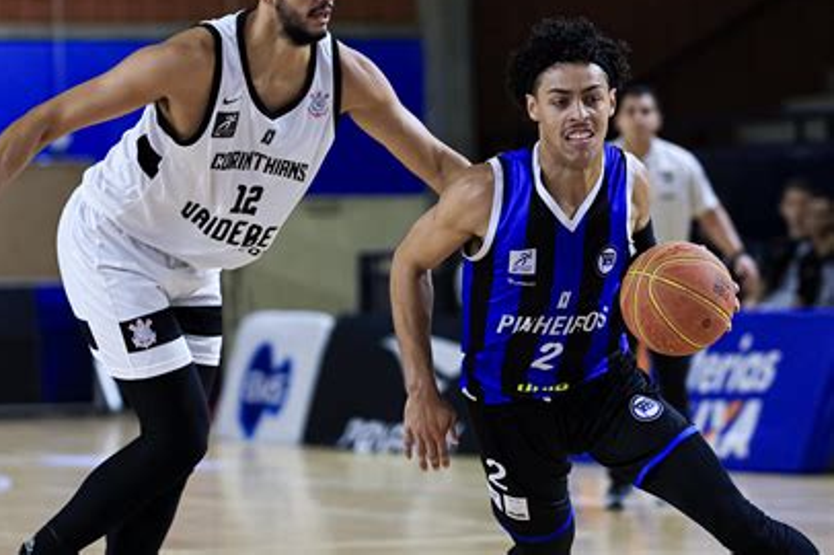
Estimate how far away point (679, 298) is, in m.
8.183
